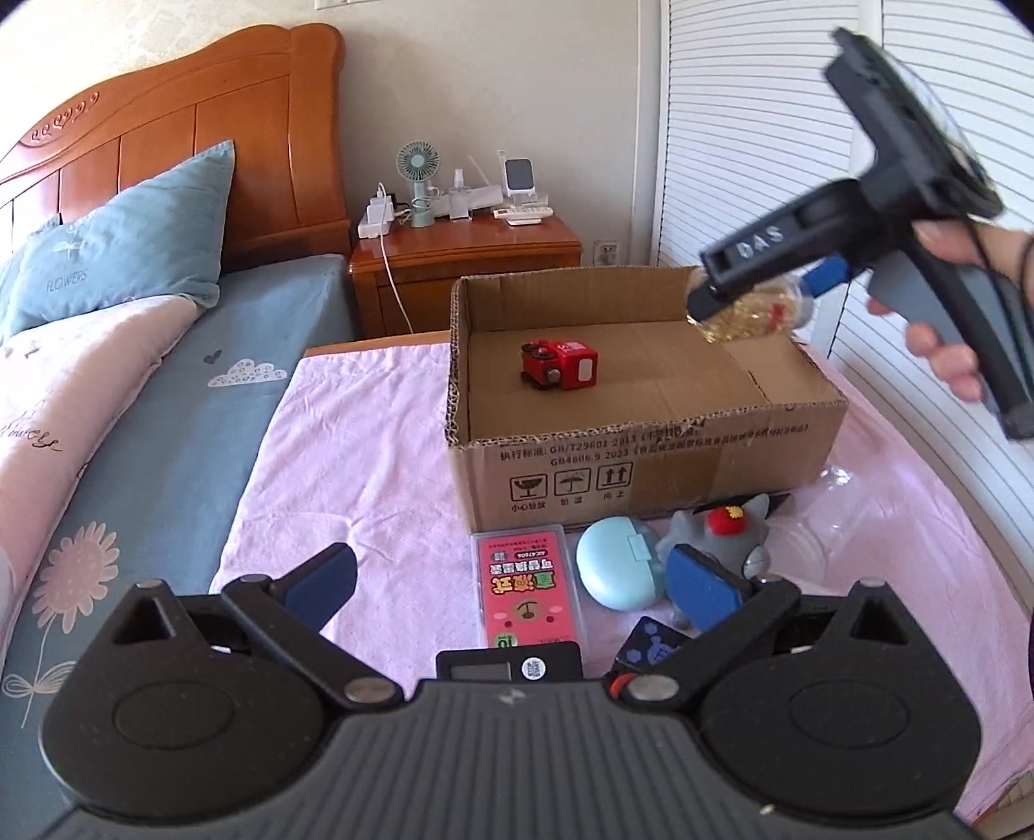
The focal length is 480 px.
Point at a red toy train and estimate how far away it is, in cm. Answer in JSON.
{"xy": [565, 366], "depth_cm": 36.8}
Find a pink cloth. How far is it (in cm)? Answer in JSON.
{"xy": [349, 464], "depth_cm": 34.6}
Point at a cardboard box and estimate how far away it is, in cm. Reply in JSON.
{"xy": [687, 447], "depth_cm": 25.7}
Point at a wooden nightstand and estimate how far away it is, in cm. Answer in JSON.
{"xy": [428, 258], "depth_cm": 89.6}
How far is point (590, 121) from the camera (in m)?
1.103
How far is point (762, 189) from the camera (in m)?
0.762
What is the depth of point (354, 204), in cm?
110.2
